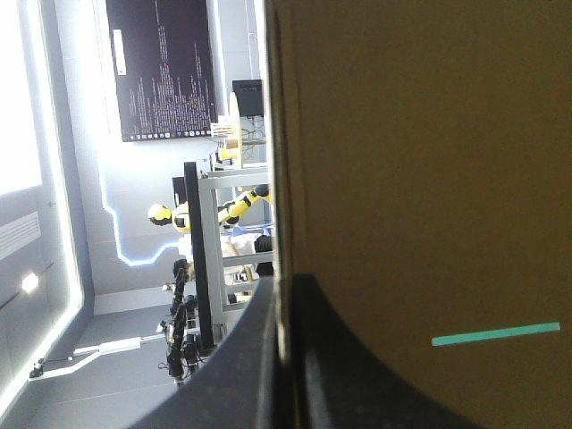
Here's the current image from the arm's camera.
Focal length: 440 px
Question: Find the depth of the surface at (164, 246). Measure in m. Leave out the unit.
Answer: 5.09

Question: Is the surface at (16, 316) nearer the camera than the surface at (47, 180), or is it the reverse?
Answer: surface at (16, 316)

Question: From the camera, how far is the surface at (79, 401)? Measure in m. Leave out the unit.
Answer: 3.65

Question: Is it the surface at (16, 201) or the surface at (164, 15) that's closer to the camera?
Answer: surface at (16, 201)

